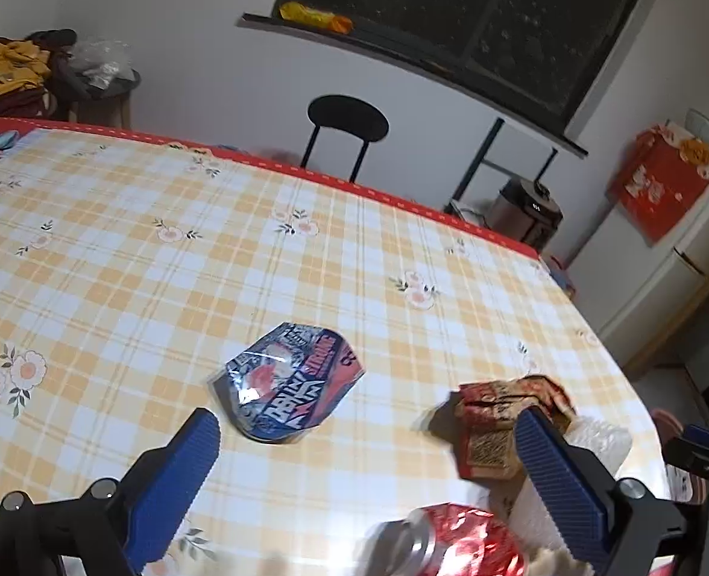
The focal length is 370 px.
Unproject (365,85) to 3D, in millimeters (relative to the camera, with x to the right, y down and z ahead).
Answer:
(32, -733, 1201)

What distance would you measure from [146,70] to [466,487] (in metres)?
1.45

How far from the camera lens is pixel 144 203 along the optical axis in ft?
1.37

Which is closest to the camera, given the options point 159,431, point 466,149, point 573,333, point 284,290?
point 159,431

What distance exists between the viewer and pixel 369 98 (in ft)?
4.06

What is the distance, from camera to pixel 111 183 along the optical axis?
42.4 cm

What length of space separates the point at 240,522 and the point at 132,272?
26.3cm

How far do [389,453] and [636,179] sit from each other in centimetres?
184.4

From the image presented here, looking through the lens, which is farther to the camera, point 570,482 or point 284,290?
point 284,290

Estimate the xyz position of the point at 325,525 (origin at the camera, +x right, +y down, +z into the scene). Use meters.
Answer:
(-0.022, 0.171, 0.229)

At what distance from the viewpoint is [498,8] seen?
1100mm

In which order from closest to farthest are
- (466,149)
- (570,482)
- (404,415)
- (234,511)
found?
(570,482)
(234,511)
(404,415)
(466,149)

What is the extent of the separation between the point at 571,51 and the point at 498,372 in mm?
1677

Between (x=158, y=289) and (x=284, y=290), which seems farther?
(x=284, y=290)

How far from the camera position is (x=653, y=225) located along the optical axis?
49.90 inches

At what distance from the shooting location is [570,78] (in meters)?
1.34

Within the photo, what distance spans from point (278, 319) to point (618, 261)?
1751 millimetres

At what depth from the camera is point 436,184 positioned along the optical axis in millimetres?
1549

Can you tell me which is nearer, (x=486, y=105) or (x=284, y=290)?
(x=284, y=290)

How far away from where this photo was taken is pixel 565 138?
141.8cm

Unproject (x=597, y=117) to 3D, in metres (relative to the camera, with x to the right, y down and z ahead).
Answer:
(1.118, -0.820, 1.332)

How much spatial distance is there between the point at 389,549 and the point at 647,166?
75.65 inches

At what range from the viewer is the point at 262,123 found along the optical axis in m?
1.25
